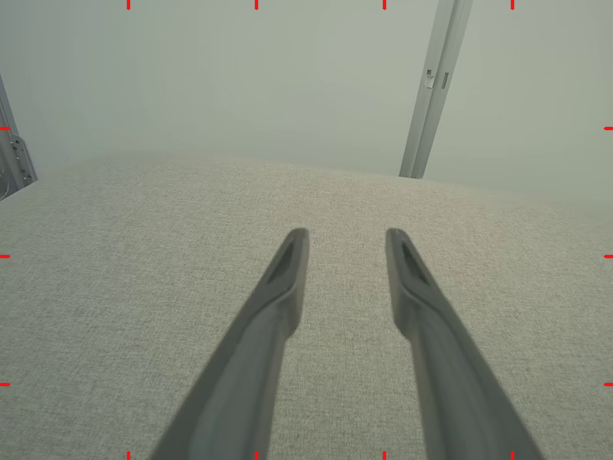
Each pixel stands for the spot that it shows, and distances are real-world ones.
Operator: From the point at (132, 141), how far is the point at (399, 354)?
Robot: about 85.3cm
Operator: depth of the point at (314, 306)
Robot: about 25.8cm
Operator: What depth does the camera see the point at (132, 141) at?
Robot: about 84.5cm
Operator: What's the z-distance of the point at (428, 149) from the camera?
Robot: about 79.2cm
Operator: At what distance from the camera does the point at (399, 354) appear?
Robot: about 22.9cm
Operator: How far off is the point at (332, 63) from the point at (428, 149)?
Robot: about 31.3cm
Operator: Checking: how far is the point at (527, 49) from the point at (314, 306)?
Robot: about 76.6cm
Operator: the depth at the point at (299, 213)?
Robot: about 36.7cm
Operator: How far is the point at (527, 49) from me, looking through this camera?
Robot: about 64.8cm
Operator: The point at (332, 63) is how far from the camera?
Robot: about 70.1cm
